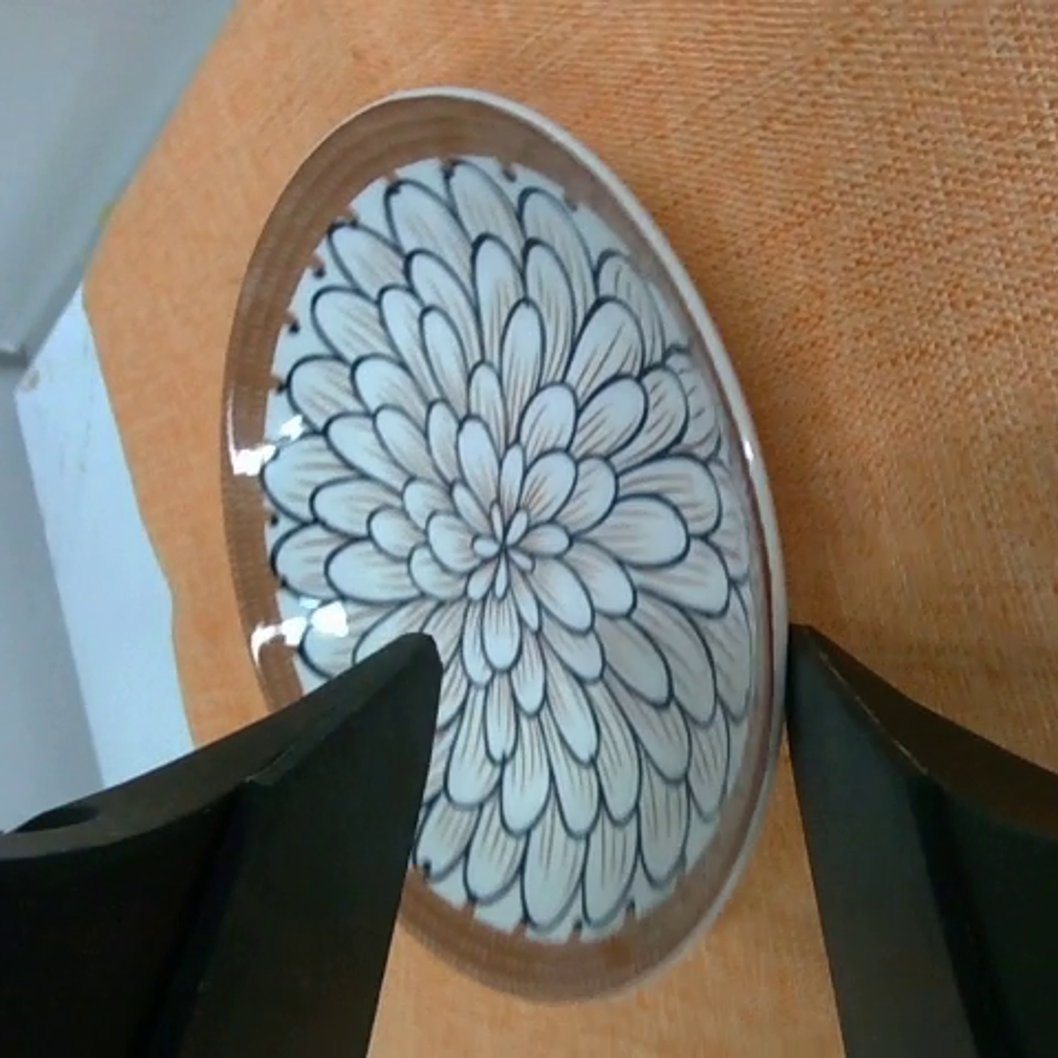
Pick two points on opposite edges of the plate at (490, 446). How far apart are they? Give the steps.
Actual span ≈ 19.5 cm
Edges: (391, 97), (614, 989)
Apparent span = √((614 - 391)² + (989 - 97)²) = 919 px
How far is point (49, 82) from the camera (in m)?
0.35
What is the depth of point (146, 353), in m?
0.35
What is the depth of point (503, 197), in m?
0.19
